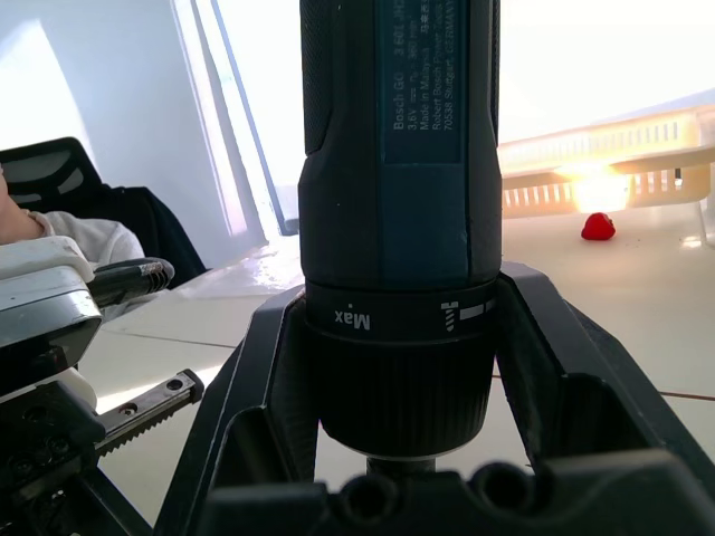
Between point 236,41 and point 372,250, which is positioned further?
point 236,41

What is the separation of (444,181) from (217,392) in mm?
47

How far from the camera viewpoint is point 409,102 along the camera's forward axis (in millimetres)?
65

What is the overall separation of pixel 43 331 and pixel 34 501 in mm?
67

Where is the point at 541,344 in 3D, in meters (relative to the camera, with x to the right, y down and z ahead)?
(0.027, 0.011, 0.063)

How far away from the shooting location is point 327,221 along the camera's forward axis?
7.2 cm

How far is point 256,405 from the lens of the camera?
0.061 meters

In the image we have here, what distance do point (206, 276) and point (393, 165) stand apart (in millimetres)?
669

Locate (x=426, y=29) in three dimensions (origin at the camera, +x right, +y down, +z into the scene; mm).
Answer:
(10, -35, 64)

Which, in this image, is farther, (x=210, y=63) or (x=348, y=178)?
(x=210, y=63)

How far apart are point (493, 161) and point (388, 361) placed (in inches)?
1.47

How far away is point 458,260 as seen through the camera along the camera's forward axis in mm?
70

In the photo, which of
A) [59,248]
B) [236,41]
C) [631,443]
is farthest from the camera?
[236,41]

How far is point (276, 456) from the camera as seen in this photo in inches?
2.53

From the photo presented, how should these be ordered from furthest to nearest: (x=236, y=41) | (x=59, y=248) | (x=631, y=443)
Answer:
(x=236, y=41), (x=59, y=248), (x=631, y=443)

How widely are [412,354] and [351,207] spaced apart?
0.026 m

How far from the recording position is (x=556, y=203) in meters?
0.433

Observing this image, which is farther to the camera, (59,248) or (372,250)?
(59,248)

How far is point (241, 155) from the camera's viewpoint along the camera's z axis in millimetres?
1106

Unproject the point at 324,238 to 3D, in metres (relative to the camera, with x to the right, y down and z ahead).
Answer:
(-0.005, -0.005, 0.073)

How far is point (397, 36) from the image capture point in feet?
0.209

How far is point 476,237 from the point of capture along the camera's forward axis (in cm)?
7.0
